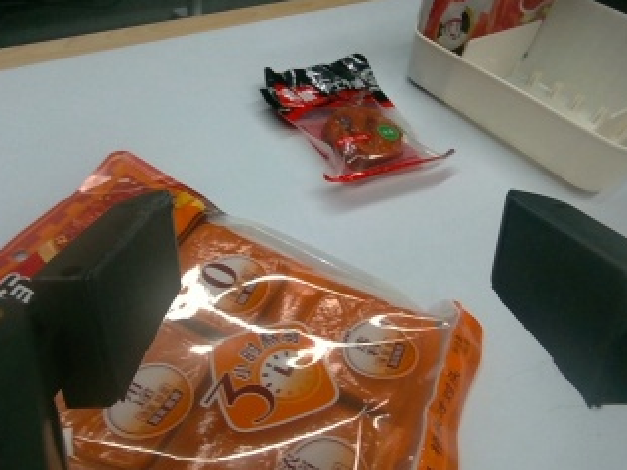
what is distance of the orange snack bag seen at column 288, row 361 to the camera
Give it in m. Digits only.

0.196

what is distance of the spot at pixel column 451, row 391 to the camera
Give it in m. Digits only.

0.209

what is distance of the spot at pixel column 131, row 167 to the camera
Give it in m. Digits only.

0.280

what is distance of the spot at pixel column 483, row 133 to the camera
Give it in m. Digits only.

0.390

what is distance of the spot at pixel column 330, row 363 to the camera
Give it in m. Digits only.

0.197

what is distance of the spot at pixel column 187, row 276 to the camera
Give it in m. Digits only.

0.221

